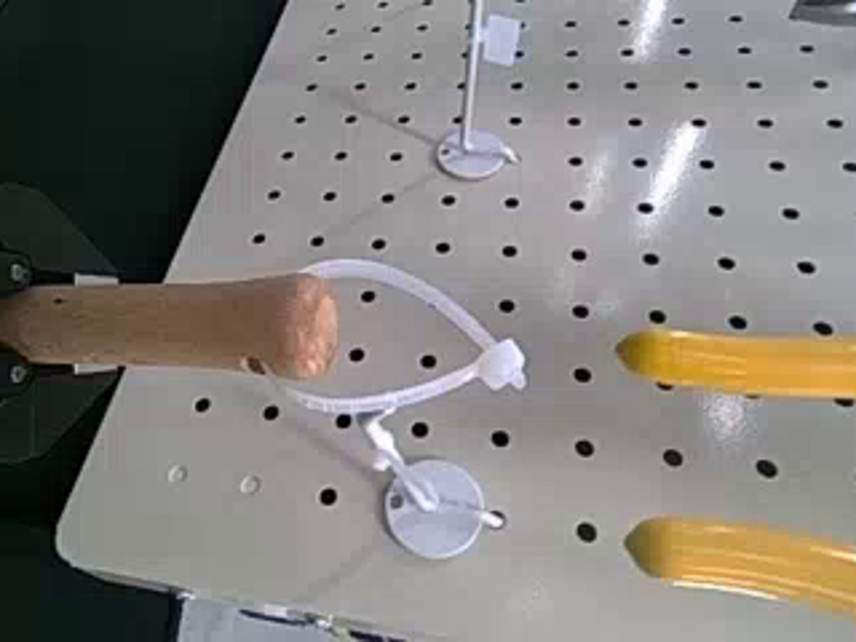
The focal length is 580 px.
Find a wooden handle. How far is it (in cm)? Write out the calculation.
Position in the image: (739, 557)
Edges: (769, 595), (782, 532)
Apparent span = sqrt((782 - 769)**2 + (595 - 532)**2) = 64 px
True span ~ 1.1 cm
Depth = focal length * true span / apparent span = 580 * 1.1 / 64 = 10.0 cm
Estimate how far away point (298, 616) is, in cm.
18.8
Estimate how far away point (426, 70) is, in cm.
32.9
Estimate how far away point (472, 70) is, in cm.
24.2
